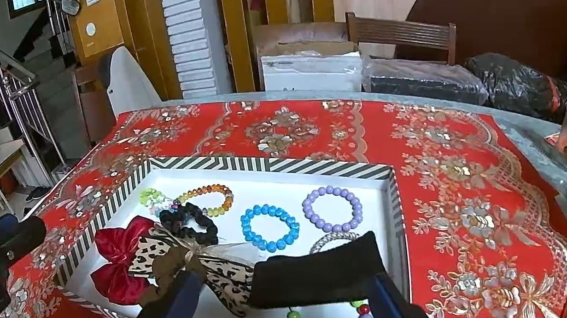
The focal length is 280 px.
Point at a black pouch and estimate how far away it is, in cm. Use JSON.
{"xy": [333, 275], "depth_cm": 20.6}
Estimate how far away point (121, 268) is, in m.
0.243
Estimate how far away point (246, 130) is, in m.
0.487
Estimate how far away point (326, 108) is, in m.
0.526
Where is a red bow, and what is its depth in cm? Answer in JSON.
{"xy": [115, 284], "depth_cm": 23.0}
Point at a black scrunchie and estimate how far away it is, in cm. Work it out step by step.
Position in the image: (172, 219)
Edges: (160, 212), (217, 231)
Apparent size = √((217 − 160)² + (231 − 212)²) = 60 px
Physical size ≈ 6.3 cm
Depth = focal length × physical size ÷ apparent size = 280 × 6.3 ÷ 60 = 29.4 cm
